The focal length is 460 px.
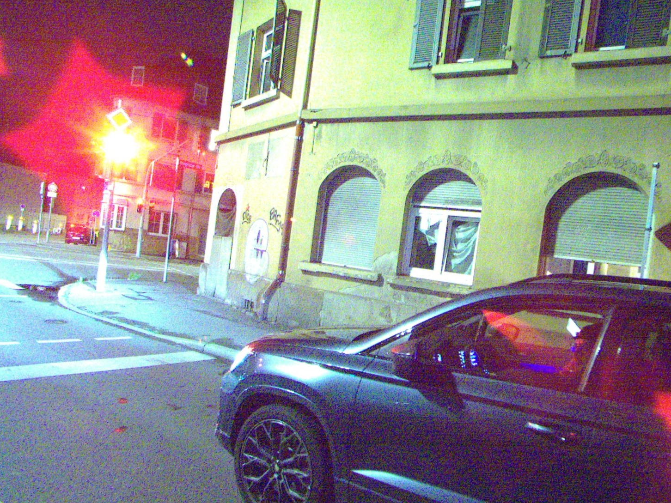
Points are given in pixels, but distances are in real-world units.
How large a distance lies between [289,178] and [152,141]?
25341 mm

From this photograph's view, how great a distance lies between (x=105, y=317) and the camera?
8.40m

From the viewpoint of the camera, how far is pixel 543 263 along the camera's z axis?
6.68 metres

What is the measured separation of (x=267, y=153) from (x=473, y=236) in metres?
4.87

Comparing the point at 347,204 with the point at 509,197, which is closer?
the point at 509,197

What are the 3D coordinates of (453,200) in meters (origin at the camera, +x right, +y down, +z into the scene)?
(1.96, -0.82, 7.46)

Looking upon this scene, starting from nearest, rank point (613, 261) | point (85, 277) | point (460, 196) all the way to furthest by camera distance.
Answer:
1. point (613, 261)
2. point (460, 196)
3. point (85, 277)

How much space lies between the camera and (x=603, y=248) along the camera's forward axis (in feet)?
20.4

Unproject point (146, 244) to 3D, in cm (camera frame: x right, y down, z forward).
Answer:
(-1250, -44, 3147)

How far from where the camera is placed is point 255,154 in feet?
34.4

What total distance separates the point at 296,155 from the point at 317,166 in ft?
1.68

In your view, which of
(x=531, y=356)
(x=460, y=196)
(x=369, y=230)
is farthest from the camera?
(x=369, y=230)

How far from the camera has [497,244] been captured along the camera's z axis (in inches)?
268

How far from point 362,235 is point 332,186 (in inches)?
44.4

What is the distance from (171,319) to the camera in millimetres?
8819

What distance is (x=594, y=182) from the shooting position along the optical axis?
250 inches

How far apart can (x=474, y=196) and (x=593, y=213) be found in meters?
1.77

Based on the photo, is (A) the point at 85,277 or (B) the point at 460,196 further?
(A) the point at 85,277

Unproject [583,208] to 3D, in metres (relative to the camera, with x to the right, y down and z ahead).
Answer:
(3.62, -0.61, 6.42)

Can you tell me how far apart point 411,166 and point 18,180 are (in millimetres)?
79911

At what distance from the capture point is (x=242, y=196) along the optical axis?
10803 millimetres

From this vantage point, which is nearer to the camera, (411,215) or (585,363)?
(585,363)

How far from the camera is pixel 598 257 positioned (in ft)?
20.6
